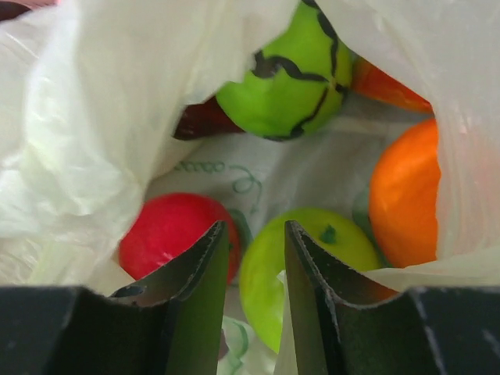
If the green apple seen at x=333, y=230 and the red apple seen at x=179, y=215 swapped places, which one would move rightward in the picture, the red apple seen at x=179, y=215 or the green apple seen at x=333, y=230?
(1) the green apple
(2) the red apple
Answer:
2
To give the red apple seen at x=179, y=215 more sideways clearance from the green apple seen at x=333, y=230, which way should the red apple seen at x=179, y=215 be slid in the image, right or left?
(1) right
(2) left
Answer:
2
